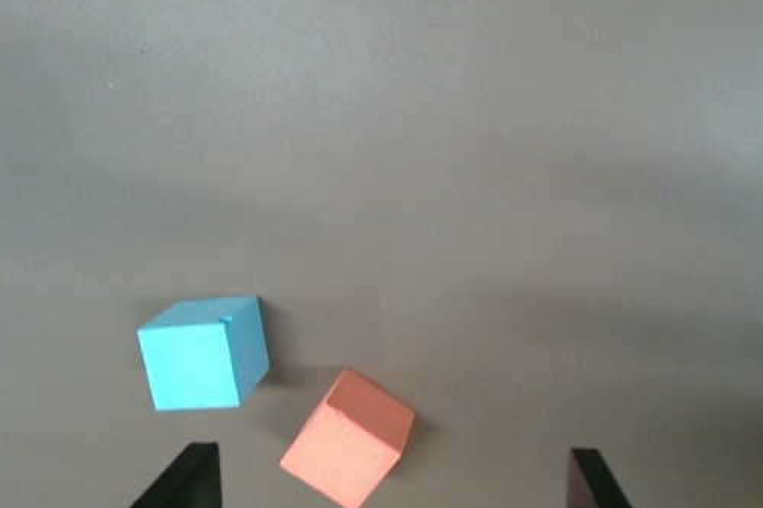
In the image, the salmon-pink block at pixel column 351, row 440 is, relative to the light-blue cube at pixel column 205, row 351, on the right.
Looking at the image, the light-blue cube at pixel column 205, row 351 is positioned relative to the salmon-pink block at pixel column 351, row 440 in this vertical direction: up.
